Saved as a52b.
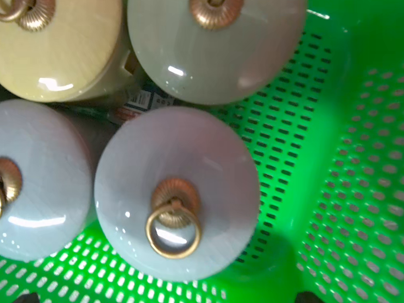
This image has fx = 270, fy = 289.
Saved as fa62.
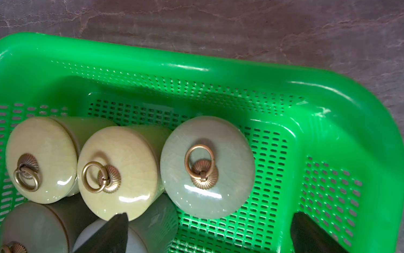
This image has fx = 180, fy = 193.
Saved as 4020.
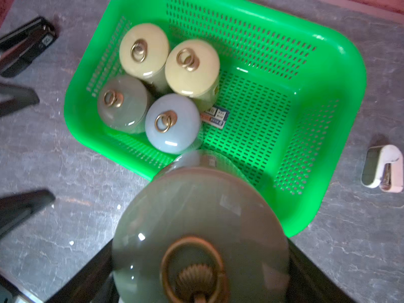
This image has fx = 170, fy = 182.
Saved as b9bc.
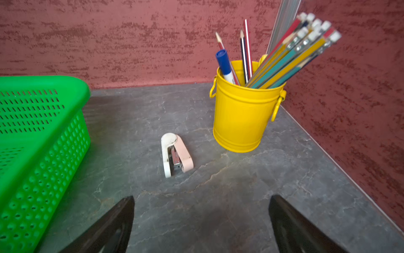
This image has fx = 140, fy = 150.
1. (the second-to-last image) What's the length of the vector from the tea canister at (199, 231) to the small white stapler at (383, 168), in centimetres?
34.2 cm.
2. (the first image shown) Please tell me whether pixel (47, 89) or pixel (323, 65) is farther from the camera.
Pixel (323, 65).
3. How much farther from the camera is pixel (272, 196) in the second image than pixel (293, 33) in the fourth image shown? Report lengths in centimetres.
8.8 cm.
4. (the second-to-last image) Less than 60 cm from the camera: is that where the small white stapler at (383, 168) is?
Yep.
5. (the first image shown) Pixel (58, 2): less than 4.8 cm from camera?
Nope.
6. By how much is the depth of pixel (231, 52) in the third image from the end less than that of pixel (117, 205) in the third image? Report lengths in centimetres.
9.5 cm.
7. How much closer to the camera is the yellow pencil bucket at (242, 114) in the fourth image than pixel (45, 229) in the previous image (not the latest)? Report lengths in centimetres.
14.0 cm.
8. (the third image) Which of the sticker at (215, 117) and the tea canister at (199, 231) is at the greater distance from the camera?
The sticker.
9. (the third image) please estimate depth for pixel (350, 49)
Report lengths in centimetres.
21.9 cm.
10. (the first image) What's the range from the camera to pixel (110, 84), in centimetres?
14.7 cm.
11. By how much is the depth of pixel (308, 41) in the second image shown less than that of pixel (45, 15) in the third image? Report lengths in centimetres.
17.5 cm.
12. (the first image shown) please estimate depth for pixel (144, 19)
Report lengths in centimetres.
12.3 cm.
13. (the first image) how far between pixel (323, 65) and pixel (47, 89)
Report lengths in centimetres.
18.4 cm.
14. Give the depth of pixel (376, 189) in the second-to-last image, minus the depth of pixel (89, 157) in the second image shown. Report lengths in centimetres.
12.6 cm.
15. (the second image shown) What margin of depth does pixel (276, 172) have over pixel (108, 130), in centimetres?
5.6 cm.
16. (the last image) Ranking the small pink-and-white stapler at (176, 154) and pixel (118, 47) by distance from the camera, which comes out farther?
Pixel (118, 47).
